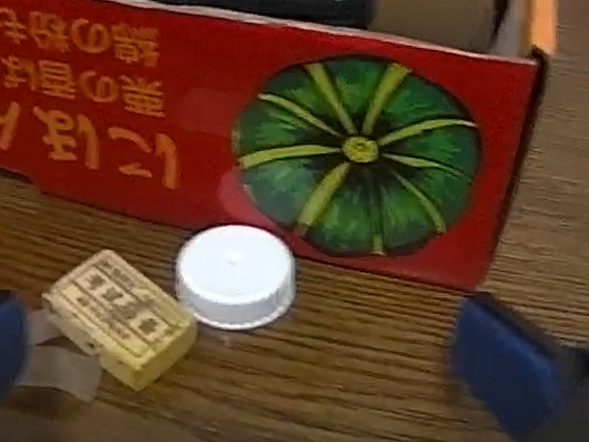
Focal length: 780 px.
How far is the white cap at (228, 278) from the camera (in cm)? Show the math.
True size ≈ 3.0 cm
Opposite edges: (174, 278), (296, 278)
Apparent size = 296 - 174 = 122 px
Distance from the camera = focal length * true size / apparent size = 780 * 3.0 / 122 = 19.2 cm
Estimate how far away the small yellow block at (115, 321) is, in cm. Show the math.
True size ≈ 2.4 cm
Opposite edges: (86, 355), (152, 281)
Apparent size = sqrt((152 - 86)^2 + (355 - 281)^2) = 99 px
Distance from the camera = focal length * true size / apparent size = 780 * 2.4 / 99 = 18.9 cm
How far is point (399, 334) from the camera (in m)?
0.186
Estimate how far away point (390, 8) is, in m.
0.226
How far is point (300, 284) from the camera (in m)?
0.200
